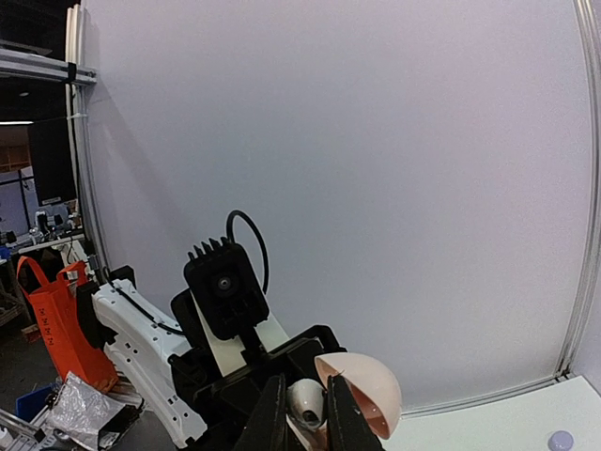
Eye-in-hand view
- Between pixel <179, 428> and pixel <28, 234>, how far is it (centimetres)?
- 420.0cm.
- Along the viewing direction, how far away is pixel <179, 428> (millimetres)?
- 369mm.
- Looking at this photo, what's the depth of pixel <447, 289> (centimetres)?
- 54.0cm.
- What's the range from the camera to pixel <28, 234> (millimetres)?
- 3008mm.
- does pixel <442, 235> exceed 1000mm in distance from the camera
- No.
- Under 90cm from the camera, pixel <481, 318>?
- Yes.
